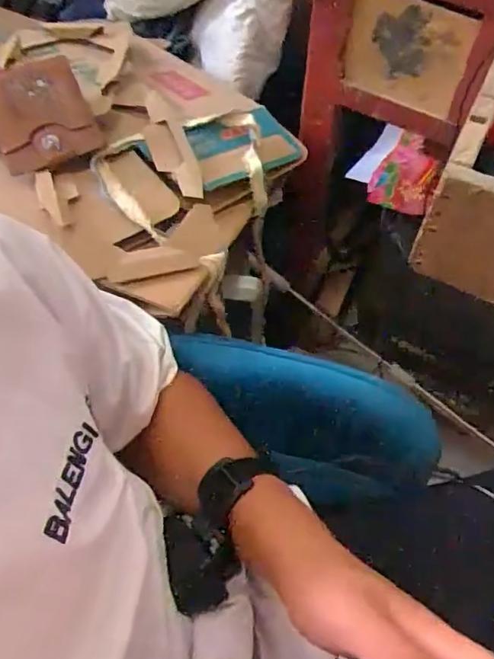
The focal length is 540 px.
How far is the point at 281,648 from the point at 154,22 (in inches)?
33.15

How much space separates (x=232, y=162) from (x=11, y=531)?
45.4 centimetres

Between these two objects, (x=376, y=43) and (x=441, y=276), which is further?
(x=376, y=43)

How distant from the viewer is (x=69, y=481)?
0.285 m

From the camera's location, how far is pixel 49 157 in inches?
21.12

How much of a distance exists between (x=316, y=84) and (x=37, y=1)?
75.0cm

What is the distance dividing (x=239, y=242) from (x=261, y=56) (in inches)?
13.84

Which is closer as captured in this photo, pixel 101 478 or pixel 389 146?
pixel 101 478

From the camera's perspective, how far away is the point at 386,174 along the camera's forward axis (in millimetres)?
800

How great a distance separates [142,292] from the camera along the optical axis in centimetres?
49.4

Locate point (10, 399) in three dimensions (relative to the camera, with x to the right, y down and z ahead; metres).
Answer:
(-0.113, 0.033, 0.266)

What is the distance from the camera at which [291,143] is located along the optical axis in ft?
2.096

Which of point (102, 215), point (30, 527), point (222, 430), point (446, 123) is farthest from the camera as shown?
point (446, 123)

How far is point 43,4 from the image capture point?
3.472 ft

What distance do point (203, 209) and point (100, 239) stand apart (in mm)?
107

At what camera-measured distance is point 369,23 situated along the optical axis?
1.782 feet

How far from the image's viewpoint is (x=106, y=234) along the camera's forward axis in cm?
51.3

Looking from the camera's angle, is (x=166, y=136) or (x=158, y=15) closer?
(x=166, y=136)

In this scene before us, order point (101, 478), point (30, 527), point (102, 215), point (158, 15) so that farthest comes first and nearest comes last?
point (158, 15) → point (102, 215) → point (101, 478) → point (30, 527)

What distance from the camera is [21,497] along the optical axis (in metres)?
0.258

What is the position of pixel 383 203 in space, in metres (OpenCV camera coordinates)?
(0.206, -0.191, 0.786)

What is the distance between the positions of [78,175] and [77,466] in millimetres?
343

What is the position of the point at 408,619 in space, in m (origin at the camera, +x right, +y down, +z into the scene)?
(0.079, 0.140, 0.265)
